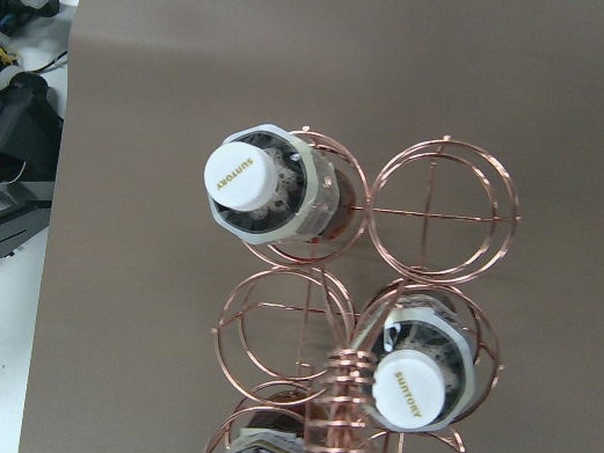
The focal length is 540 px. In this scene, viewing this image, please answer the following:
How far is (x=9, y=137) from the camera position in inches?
19.36

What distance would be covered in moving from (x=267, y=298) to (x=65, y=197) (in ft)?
0.728

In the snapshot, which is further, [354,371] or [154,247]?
[154,247]

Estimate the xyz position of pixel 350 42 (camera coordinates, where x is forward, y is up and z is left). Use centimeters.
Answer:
(50.2, 17.2, -4.5)

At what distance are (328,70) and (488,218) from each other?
20.2 centimetres

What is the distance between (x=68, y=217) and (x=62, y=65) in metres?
0.199

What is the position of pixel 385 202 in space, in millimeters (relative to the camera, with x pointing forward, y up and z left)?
(507, 23, -78)

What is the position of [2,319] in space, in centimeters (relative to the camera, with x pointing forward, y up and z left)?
(62.9, -11.0, 35.4)

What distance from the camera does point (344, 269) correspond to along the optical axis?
511 mm

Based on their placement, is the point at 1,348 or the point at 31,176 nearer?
the point at 31,176

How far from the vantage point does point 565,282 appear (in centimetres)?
49.9

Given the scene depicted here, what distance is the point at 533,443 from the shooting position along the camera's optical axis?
50.7 cm

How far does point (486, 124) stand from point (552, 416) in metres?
0.276

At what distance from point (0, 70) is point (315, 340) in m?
0.451

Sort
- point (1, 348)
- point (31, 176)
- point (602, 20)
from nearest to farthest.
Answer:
1. point (602, 20)
2. point (31, 176)
3. point (1, 348)

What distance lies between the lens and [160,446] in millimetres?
530

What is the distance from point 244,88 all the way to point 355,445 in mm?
337

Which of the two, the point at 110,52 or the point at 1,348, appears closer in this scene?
the point at 110,52

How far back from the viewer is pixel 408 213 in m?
0.505

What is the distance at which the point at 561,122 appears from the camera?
49.4 cm

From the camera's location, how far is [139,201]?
52.0 cm

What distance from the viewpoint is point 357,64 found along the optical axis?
1.649ft

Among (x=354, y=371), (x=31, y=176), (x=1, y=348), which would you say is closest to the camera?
(x=354, y=371)
